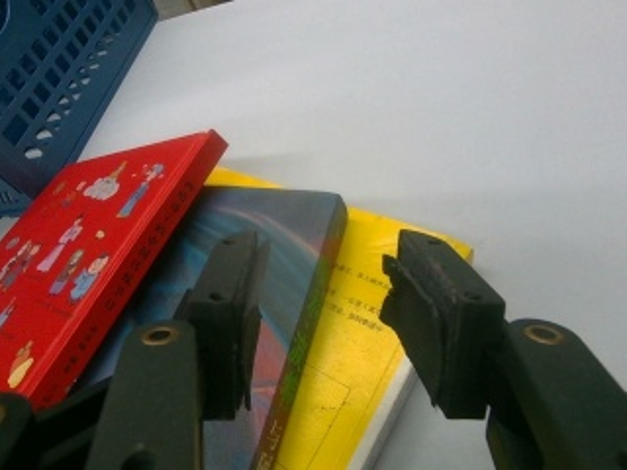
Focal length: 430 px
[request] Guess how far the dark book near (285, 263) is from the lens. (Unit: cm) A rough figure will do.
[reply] 16 centimeters
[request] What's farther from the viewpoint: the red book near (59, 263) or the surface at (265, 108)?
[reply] The surface at (265, 108)
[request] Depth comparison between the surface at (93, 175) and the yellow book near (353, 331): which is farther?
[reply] The surface at (93, 175)
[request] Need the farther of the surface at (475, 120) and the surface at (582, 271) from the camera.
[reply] The surface at (475, 120)
